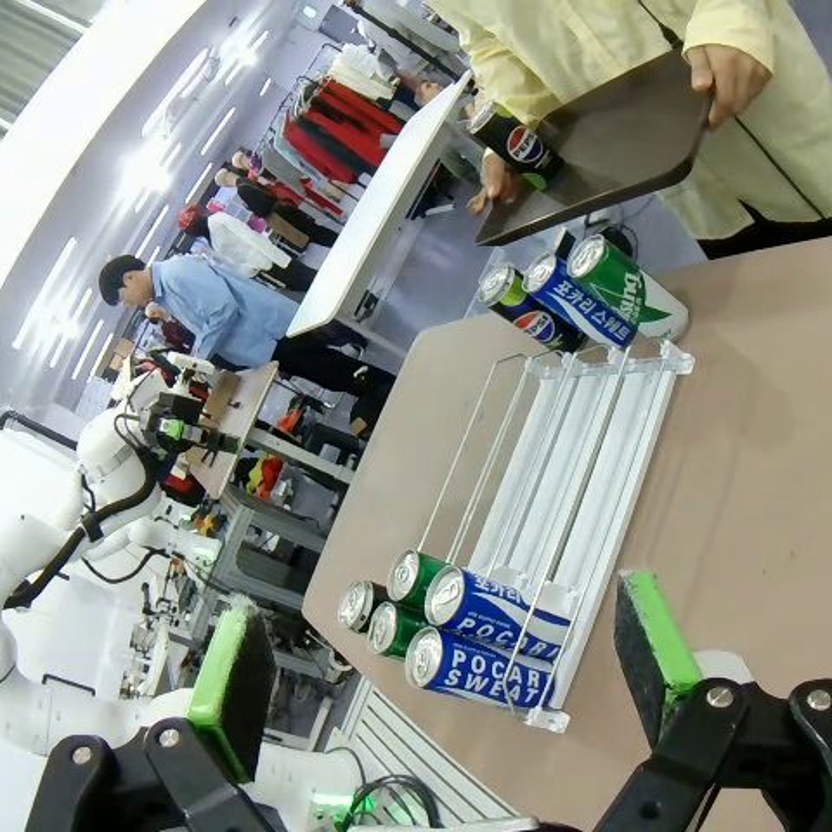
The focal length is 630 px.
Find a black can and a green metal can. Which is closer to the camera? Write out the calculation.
Black can: pixel (533, 155), depth: about 65.5 cm
Green metal can: pixel (413, 571), depth: about 57.0 cm
Comparison: 57.0 < 65.5
Answer: green metal can
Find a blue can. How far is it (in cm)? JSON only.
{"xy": [444, 663], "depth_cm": 48.4}
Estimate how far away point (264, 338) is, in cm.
258.9
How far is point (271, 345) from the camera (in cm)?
260.7
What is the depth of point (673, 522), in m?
0.536
